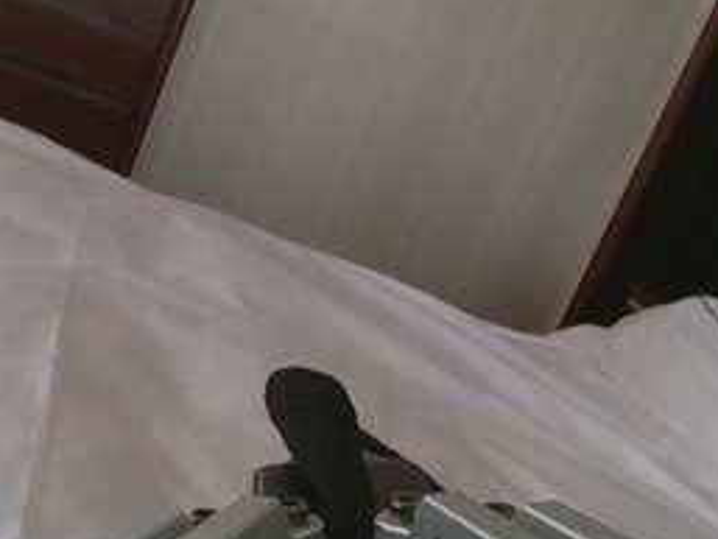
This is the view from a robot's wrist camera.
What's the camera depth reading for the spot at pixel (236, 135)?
3.29 m
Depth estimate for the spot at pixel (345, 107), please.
3.34 m
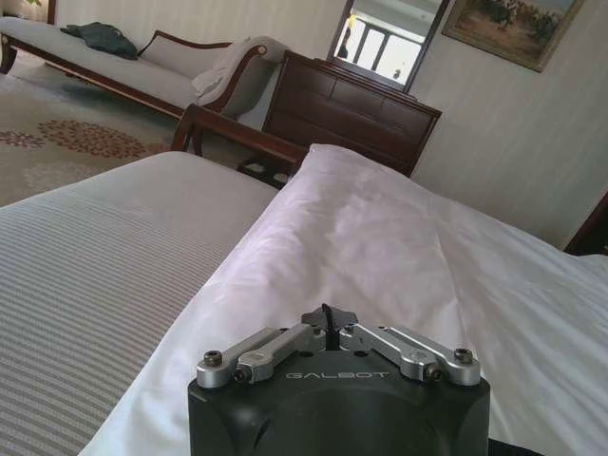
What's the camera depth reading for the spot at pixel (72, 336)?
0.49 m
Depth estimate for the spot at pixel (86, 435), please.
0.39 m
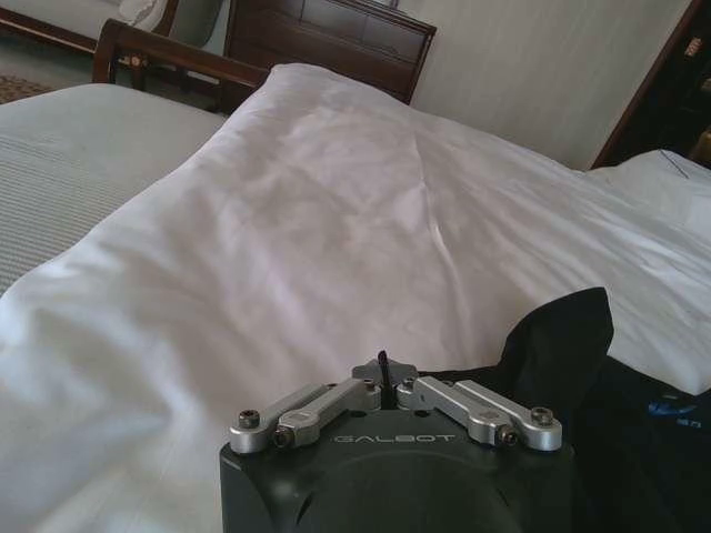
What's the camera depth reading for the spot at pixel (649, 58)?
2.99 m
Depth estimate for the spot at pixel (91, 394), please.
0.20 m
